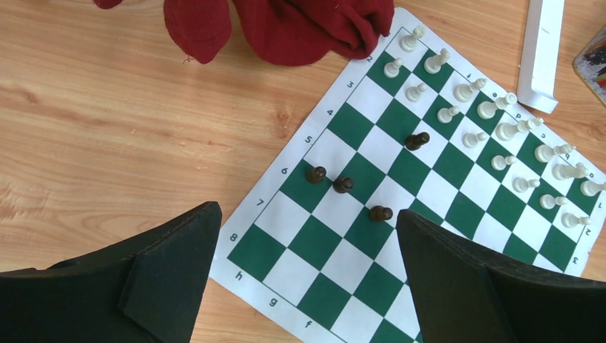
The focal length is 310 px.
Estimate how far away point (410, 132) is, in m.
0.32
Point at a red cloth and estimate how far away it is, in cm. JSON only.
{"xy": [295, 28], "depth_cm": 29.1}
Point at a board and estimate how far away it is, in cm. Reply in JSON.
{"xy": [308, 261], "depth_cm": 27.7}
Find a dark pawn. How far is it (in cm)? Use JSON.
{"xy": [381, 214], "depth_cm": 27.5}
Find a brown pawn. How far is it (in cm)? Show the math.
Position in the image: (415, 141)
Opposite edges: (406, 146), (428, 135)
Size in the image = √((428 - 406)² + (146 - 135)²) = 25 px
Real size ≈ 2.5 cm
Distance = focal length · real size / size in the image = 310 · 2.5 / 25 = 31.0 cm
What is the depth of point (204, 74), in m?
0.28
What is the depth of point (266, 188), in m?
0.28
